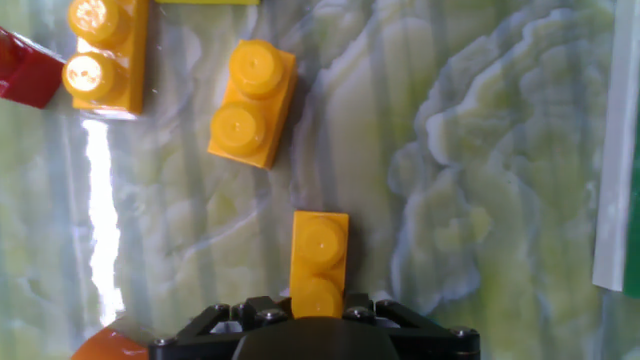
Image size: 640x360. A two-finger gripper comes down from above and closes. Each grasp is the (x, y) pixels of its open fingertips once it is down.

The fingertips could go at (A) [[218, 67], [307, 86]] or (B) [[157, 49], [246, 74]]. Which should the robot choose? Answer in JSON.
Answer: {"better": "A", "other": "finger_hits_object"}

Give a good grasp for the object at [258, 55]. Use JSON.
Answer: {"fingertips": [[207, 93], [301, 120]]}

